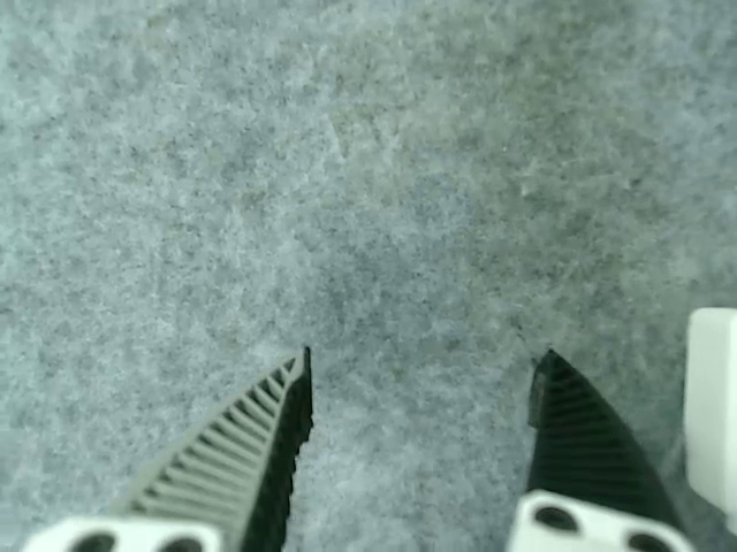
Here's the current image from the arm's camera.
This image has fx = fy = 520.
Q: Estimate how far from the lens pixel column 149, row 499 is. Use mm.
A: About 78 millimetres.
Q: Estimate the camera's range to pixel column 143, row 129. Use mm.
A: About 139 millimetres.
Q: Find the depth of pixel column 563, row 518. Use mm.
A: About 77 millimetres.
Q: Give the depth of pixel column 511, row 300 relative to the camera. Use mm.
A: About 141 millimetres.
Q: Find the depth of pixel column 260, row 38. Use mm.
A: About 138 millimetres.
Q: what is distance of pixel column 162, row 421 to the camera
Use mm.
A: About 145 millimetres.
